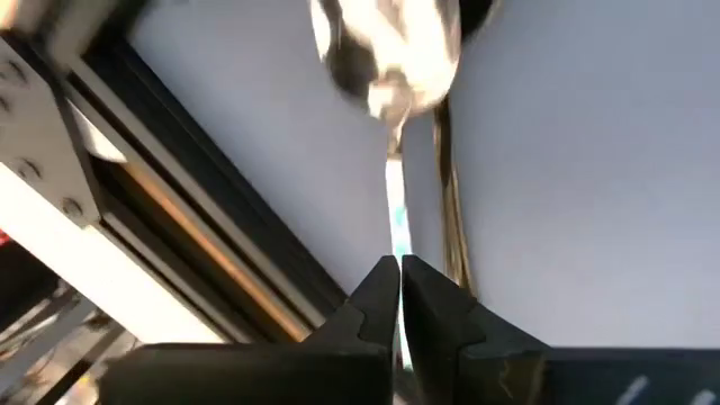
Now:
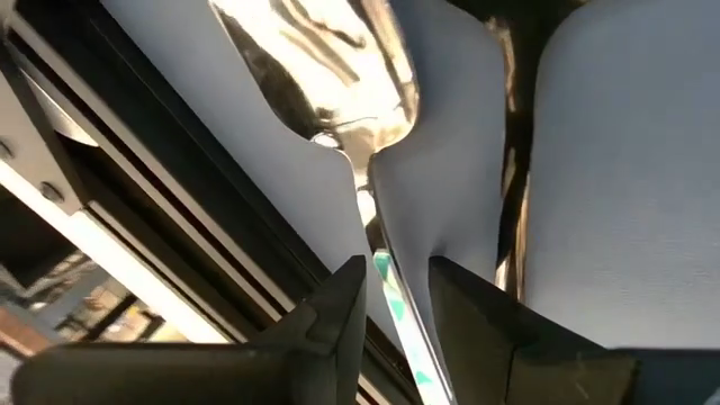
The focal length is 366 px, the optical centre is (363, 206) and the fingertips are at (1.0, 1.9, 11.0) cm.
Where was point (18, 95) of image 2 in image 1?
[64, 120]
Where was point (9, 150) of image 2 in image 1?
[38, 172]
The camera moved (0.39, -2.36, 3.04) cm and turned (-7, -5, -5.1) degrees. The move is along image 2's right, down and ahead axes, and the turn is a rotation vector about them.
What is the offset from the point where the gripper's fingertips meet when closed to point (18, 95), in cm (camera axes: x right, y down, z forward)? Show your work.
Same point in image 1: (64, 120)
Lens distortion: small
Corrected for the turn = (64, 120) rotated by (7, 5, 5.1) degrees = (114, 54)
Shift in x = 114 - 18 = 96 px
Pixels from centre = 114 - 363 = -249 px
Depth = (focal length × move right - pixels from centre × move ahead) / shift = (366 × 0.39 - (-249) × 3.04) / 96 = (142.74 - (-756.96)) / 96 = 899.7 / 96 = 9.4 cm
Right of the camera ≈ -9.0 cm
Down from the camera ≈ -2.9 cm
Offset = (right, down, depth) - fingertips = (-9.0, -2.9, 9.4) - (1.0, 1.9, 11.0) = (-10.0, -4.8, -1.6) cm
Between the fingers? no
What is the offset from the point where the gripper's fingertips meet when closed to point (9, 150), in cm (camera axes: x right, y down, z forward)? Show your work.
Same point in image 1: (38, 172)
Lens distortion: small
Corrected for the turn = (38, 172) rotated by (7, 5, 5.1) degrees = (91, 104)
Shift in x = 91 - 9 = 82 px
Pixels from centre = 91 - 363 = -272 px
Depth = (focal length × move right - pixels from centre × move ahead) / shift = (366 × 0.39 - (-272) × 3.04) / 82 = (142.74 - (-826.88)) / 82 = 969.62 / 82 = 11.8 cm
Right of the camera ≈ -11.6 cm
Down from the camera ≈ -1.8 cm
Offset = (right, down, depth) - fingertips = (-11.6, -1.8, 11.8) - (1.0, 1.9, 11.0) = (-12.6, -3.7, 0.8) cm
Between the fingers? no
